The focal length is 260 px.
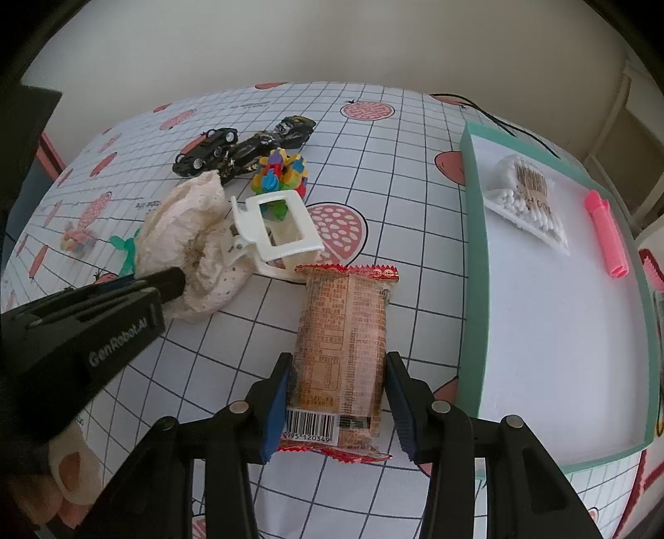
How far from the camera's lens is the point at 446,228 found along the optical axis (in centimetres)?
16.6

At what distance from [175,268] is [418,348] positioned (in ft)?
0.469

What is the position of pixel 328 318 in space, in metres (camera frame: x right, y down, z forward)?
(-0.004, 0.011, 0.113)

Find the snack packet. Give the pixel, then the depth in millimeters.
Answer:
(342, 348), 107 millimeters

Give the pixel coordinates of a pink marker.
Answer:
[606,236]

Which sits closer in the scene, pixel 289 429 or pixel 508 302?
pixel 289 429

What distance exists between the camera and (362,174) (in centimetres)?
19.2

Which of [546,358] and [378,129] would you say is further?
[378,129]

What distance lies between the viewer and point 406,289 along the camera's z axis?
0.479ft

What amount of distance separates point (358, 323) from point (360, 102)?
0.304 m

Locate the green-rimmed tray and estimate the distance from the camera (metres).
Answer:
[473, 216], 0.150 metres

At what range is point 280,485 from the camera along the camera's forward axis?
10.0 cm

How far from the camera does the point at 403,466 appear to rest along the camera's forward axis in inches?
4.08

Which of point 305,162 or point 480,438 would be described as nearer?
point 480,438

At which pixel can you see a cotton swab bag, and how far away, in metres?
(525,195), 0.143 metres

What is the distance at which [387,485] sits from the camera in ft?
0.326

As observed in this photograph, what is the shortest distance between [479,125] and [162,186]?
33.4 cm

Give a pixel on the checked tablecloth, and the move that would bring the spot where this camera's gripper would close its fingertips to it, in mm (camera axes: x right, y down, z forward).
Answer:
[415, 174], offset (66, -137, 63)

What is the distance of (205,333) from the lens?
5.39 inches

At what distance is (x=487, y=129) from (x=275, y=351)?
0.281 meters

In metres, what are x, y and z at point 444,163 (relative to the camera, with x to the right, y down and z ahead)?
(0.101, -0.122, 0.201)

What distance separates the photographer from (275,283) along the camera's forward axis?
15.0cm
